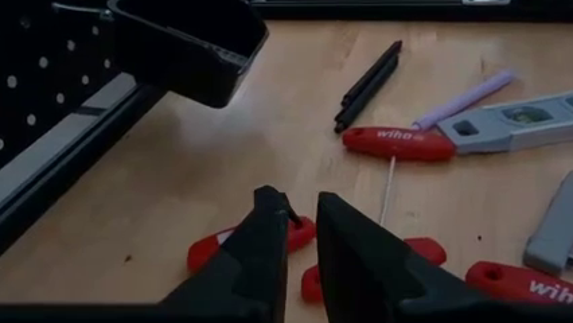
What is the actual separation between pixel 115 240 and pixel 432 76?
0.320m

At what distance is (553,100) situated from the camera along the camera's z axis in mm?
345

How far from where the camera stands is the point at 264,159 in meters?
0.344

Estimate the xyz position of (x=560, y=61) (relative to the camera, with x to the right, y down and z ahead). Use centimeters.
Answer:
(25.9, -9.6, 42.5)

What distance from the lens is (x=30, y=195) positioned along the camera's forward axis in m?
0.305

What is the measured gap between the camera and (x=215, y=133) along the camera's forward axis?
1.251ft

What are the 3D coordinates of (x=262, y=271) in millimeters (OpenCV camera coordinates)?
(-4, 17, 67)

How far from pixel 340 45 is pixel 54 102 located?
1.033ft

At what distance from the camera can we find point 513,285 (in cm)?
22.1

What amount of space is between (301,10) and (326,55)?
12.3 cm

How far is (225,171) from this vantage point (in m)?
0.337

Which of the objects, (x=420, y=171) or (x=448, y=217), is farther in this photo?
(x=420, y=171)

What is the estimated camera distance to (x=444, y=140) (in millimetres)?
320

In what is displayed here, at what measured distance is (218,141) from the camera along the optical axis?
37.1cm

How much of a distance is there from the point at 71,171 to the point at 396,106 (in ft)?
0.913

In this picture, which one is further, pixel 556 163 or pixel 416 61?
pixel 416 61

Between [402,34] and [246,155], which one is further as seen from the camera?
[402,34]
